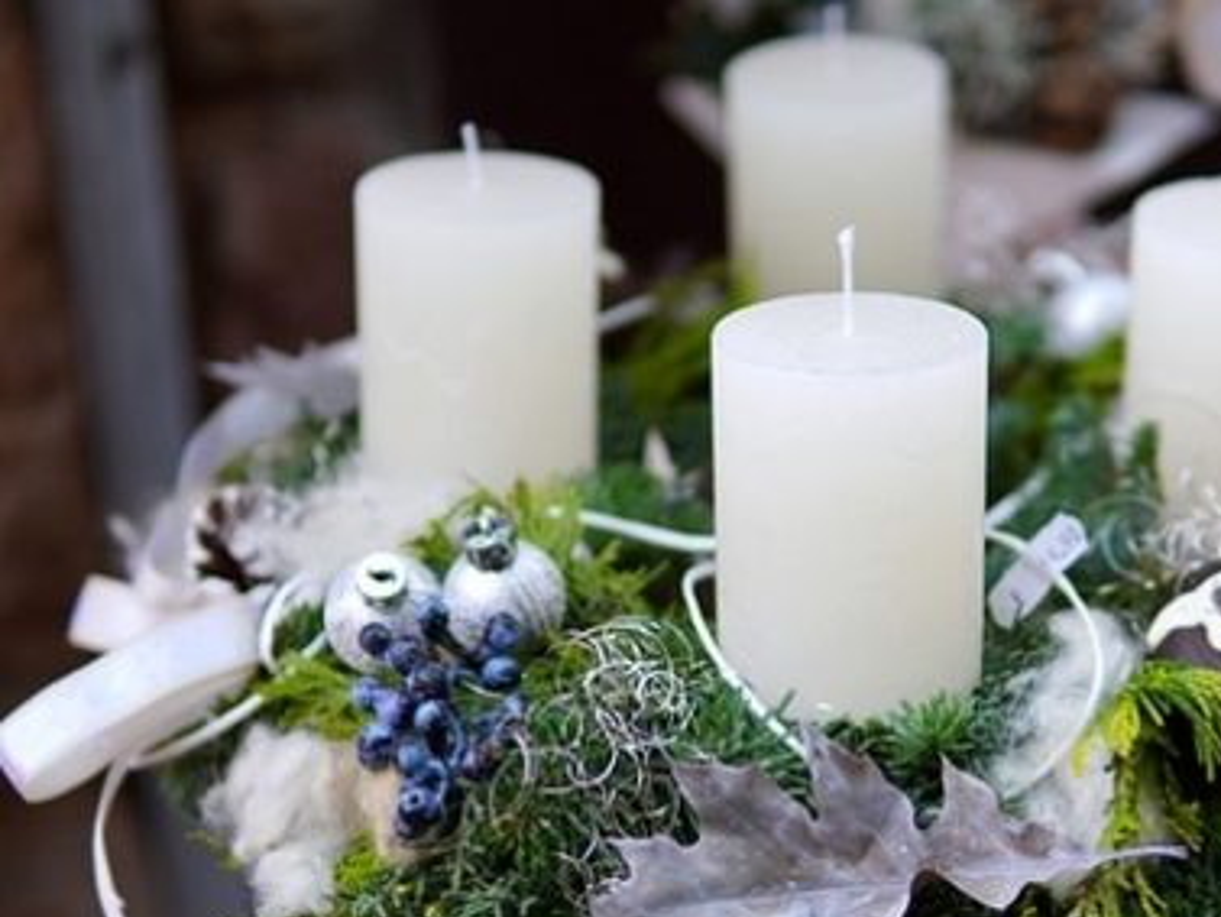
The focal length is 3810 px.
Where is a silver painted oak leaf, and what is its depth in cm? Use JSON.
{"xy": [817, 863], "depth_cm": 80.8}
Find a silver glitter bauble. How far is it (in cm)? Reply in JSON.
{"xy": [500, 581], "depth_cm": 86.1}
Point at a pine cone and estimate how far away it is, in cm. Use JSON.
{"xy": [238, 536], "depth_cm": 94.3}
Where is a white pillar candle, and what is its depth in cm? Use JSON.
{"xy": [850, 500], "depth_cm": 83.6}
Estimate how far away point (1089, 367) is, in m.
1.082
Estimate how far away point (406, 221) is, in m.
0.950
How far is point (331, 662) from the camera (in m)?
0.889
